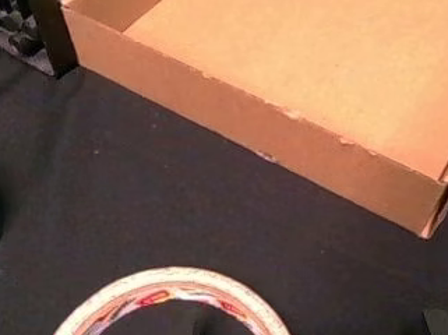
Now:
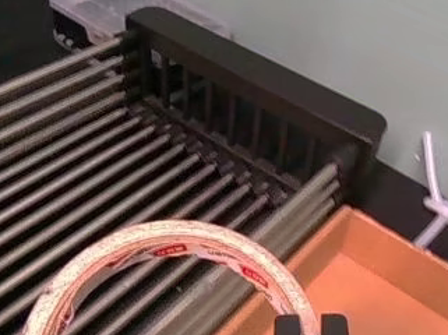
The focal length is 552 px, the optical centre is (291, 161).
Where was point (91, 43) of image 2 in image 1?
out of view
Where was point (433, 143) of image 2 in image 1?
out of view
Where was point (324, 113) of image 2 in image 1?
out of view
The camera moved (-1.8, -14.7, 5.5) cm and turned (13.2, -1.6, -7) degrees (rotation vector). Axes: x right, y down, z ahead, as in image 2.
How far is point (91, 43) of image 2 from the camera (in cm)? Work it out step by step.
Same point in image 1: out of view, so can't triangulate
Depth by eye ≈ 48.9 cm
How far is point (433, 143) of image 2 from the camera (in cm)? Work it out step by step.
Same point in image 1: out of view, so can't triangulate
Depth by eye ≈ 42.0 cm
